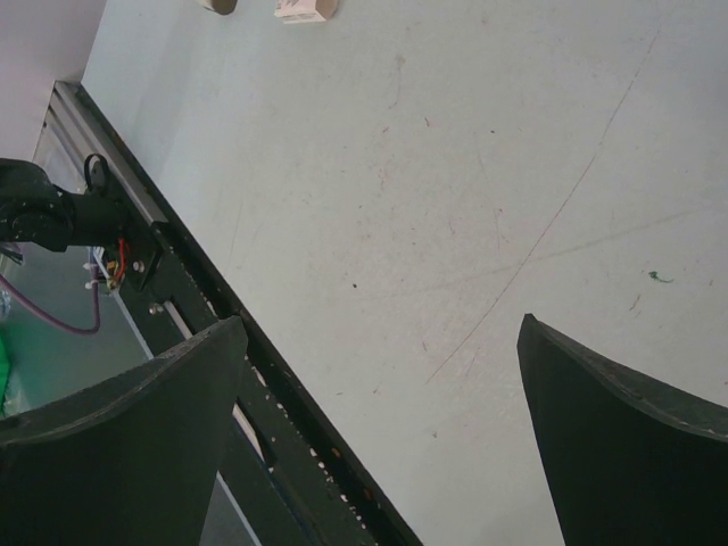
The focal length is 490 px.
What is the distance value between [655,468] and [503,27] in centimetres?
31.8

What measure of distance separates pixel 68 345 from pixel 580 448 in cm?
79.5

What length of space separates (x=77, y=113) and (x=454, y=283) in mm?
650

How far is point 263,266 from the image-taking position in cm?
47.1

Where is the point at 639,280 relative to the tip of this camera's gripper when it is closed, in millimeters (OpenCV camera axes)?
(152, -13, 121)

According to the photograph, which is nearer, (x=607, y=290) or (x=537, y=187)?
(x=607, y=290)

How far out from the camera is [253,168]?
48.0 centimetres

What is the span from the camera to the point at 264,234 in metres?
0.469

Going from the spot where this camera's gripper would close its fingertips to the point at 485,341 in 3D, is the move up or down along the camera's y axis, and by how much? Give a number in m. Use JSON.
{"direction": "down", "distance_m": 0.030}

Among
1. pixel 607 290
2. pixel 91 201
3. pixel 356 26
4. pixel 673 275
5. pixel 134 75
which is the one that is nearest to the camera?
pixel 673 275

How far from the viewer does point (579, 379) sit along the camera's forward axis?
0.101 metres

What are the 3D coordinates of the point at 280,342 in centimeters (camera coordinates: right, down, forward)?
(-7.6, 6.4, 45.5)

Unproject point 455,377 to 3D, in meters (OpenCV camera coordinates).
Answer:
(0.065, 0.073, 0.343)

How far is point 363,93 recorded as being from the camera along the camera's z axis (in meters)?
0.395

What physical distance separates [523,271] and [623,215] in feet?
0.222

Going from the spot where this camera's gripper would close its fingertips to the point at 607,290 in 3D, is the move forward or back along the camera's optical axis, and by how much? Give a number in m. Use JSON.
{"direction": "forward", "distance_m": 0.131}

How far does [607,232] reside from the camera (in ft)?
0.921

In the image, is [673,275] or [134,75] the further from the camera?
[134,75]

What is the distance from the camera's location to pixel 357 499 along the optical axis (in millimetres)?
401

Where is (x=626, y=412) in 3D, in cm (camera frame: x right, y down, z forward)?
(4.5, 2.4, 8.2)

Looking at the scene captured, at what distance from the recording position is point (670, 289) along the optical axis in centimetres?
26.1

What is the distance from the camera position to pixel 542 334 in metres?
0.126

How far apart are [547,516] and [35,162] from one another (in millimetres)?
897

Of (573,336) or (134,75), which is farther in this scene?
(134,75)

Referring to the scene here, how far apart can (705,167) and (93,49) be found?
75.8 cm

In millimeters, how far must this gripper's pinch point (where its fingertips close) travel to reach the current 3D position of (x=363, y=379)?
255

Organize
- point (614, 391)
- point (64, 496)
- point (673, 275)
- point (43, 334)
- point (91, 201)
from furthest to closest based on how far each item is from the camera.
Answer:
point (43, 334) → point (91, 201) → point (673, 275) → point (614, 391) → point (64, 496)
